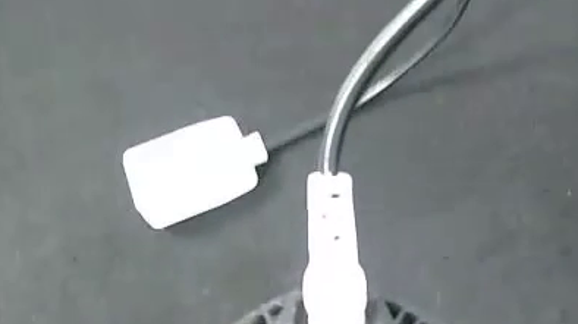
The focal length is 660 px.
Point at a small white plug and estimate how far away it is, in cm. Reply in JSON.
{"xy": [197, 167], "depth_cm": 27.0}
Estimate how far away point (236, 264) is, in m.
0.272
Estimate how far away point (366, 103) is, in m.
0.285
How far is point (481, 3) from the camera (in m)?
0.290
